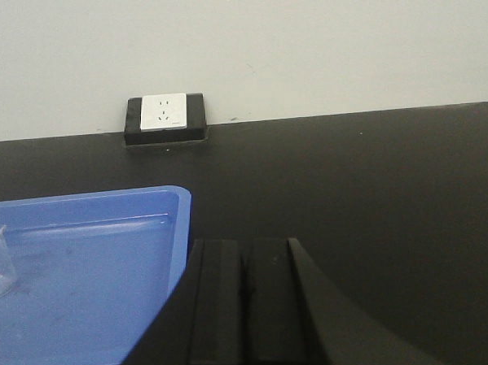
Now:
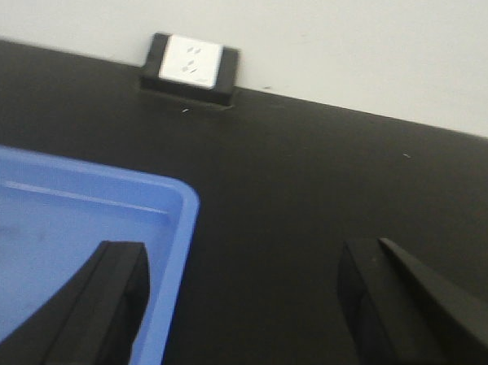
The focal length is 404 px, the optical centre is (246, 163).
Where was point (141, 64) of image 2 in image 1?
[123, 128]
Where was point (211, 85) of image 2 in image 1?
[185, 125]
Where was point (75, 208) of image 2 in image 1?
[91, 229]
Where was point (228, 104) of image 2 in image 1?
[203, 137]
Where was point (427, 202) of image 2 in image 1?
[385, 160]
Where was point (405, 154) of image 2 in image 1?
[361, 134]
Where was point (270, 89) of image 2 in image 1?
[236, 119]
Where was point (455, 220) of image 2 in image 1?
[411, 166]
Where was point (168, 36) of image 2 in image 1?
[139, 98]
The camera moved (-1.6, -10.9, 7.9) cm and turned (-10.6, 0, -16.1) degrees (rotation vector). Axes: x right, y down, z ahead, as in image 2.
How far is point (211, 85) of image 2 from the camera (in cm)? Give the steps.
Same point in image 1: (185, 125)
Lens distortion: small
With the camera's turn undone = (185, 125) rotated by (10.6, 0, 16.1) degrees = (207, 32)
Disparity in y = 32 − 85 = -53 px
Pixels from centre = 32 − 163 = -131 px
Depth = (focal length × move down − pixels from centre × move ahead) / disparity = (404 × (-10.9) − (-131) × 7.9) / (-53) = (-4403.6 − (-1034.9)) / (-53) = -3368.7 / (-53) = 63.6 cm
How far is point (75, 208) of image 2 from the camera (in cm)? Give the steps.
Same point in image 1: (91, 229)
Lens distortion: small
With the camera's turn undone = (91, 229) rotated by (10.6, 0, 16.1) degrees = (90, 109)
Disparity in y = 109 − 208 = -99 px
Pixels from centre = 109 − 163 = -54 px
Depth = (focal length × move down − pixels from centre × move ahead) / disparity = (404 × (-10.9) − (-54) × 7.9) / (-99) = (-4403.6 − (-426.6)) / (-99) = -3977 / (-99) = 40.2 cm
